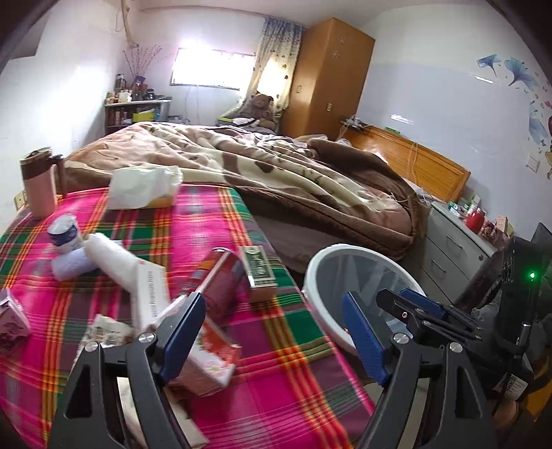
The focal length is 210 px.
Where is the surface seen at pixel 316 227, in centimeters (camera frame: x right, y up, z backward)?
(13.0, 3.2, -63.1)

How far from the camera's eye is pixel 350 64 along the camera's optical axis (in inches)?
61.19

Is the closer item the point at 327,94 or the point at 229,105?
the point at 327,94

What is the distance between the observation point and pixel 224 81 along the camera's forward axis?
2.069 m

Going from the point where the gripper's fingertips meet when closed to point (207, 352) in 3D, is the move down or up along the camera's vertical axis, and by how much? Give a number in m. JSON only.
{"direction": "down", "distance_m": 0.053}

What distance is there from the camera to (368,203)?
2.785 feet

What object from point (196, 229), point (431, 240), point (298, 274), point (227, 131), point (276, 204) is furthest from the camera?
point (227, 131)

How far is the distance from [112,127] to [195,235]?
2.451 meters

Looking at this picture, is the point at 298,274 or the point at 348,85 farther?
the point at 348,85

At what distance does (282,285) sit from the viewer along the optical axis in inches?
11.07

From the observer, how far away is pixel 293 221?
1.985 ft

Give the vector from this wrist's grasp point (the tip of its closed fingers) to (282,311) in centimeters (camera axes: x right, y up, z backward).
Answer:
(1.2, -5.3, -11.6)

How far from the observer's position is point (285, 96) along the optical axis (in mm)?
2237

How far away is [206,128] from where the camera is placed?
4.859 ft

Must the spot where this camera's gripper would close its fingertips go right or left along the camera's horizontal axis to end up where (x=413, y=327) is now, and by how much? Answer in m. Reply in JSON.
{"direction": "right", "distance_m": 0.107}

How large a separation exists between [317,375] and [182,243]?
0.253 metres

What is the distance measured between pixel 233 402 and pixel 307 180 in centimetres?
71.2

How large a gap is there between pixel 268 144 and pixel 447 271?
3.645ft

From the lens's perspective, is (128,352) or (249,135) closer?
(128,352)

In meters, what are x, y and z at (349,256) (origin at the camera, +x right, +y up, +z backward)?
(0.149, -0.035, -0.395)

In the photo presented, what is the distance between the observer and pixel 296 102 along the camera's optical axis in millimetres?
2051

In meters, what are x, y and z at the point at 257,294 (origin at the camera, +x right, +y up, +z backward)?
(-0.018, -0.065, -0.237)

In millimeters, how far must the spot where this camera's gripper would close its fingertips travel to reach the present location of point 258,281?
109

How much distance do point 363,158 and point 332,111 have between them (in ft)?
3.753

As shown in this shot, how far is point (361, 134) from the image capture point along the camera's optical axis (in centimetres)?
173.4

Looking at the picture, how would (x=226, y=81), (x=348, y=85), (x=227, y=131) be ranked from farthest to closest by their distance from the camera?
1. (x=226, y=81)
2. (x=348, y=85)
3. (x=227, y=131)

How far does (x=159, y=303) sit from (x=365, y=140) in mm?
2050
